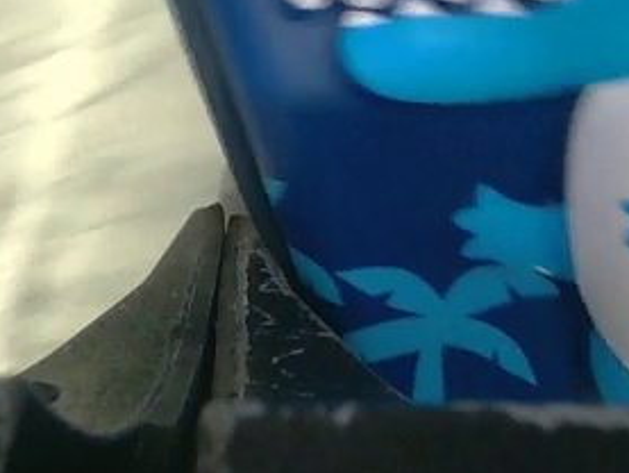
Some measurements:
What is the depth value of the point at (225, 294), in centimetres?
10.7 cm
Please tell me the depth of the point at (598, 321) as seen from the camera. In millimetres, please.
105 mm
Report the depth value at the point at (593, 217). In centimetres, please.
10.1 cm
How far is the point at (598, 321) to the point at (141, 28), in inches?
3.4 in
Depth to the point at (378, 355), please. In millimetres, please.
119 mm
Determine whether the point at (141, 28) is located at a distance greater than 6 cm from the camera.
Yes
